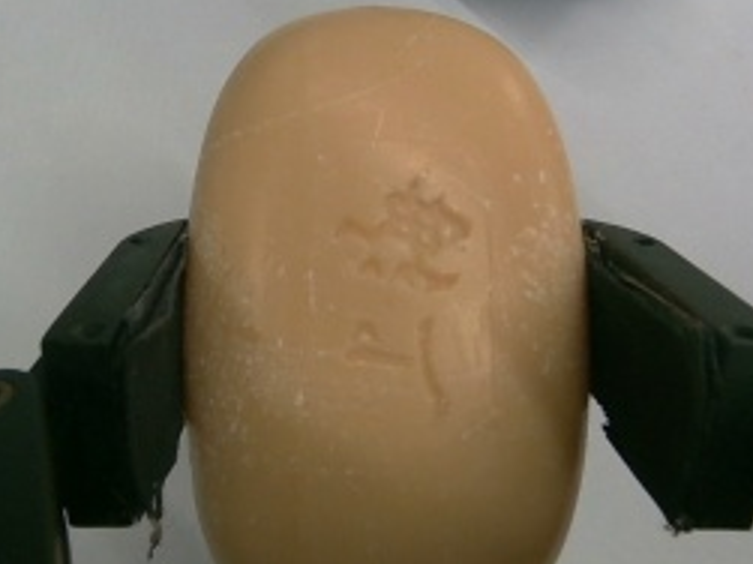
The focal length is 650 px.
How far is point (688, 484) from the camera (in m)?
0.071
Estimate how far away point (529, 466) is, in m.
0.077
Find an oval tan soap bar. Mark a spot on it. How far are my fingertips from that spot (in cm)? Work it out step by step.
Where the fingertips would meet: at (380, 268), depth ≈ 11.2 cm
Oval tan soap bar: at (385, 343), depth ≈ 7.6 cm
Ahead = object depth − fingertip depth = 7.6 − 11.2 = -3.6 cm
Right of the fingertips ≈ -0.2 cm
Down from the fingertips ≈ 0.7 cm
Straight-line distance = √(ahead² + right² + down²) = √((-3.6)² + (-0.2)² + 0.7²) = 3.7 cm
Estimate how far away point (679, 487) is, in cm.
7.2
